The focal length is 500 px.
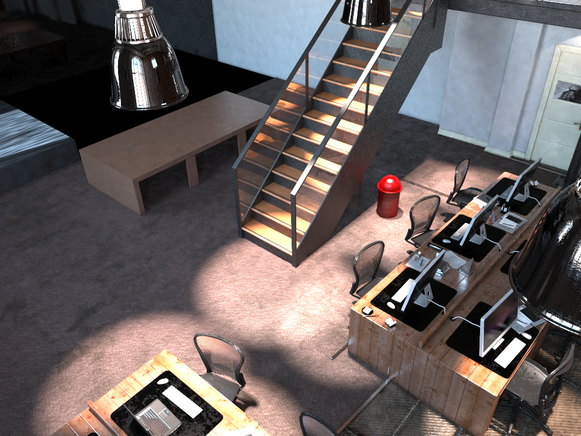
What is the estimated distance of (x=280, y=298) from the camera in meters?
6.95

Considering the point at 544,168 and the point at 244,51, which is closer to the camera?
the point at 544,168

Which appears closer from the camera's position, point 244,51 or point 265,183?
point 265,183

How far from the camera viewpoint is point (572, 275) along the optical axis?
1.36m

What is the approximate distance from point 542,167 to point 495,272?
14.8 ft

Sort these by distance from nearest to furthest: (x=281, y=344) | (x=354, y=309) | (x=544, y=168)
(x=354, y=309) → (x=281, y=344) → (x=544, y=168)

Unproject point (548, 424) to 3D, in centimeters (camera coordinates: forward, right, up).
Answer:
(533, 274, -219)

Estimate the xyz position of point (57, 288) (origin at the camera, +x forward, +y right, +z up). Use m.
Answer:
(7.19, -3.33, -1.01)

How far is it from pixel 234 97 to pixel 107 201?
3.65 metres

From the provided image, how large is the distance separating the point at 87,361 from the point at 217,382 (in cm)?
188

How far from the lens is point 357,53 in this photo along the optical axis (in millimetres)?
8146

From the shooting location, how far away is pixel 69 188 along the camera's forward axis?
941cm

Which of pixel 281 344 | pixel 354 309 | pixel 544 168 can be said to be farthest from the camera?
pixel 544 168

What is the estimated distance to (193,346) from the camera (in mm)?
6287

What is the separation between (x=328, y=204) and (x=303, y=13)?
22.5 ft

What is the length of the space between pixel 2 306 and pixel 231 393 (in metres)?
3.83

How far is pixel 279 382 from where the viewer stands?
582 centimetres

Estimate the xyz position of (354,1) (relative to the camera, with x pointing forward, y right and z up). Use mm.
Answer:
(4154, 532, 1782)

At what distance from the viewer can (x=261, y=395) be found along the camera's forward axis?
5.68 metres

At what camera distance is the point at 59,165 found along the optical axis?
10.0 metres

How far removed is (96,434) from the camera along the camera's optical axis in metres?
4.53

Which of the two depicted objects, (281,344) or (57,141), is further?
(57,141)

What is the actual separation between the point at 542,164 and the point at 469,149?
1.40 m
